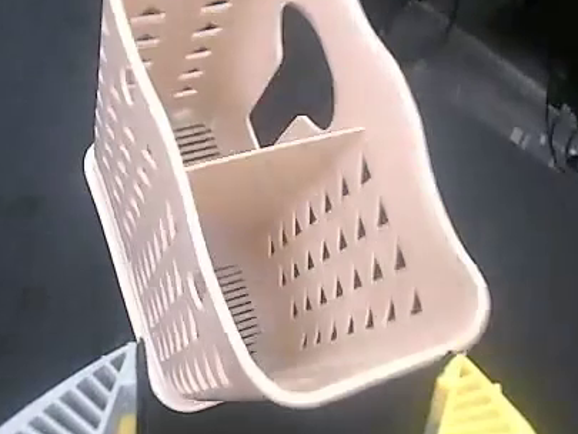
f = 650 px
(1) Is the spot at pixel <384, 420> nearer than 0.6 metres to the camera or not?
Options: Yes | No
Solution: Yes
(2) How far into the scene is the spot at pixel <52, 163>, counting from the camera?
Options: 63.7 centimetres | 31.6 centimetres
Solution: 31.6 centimetres
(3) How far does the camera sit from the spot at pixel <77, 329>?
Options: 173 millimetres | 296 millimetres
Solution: 296 millimetres
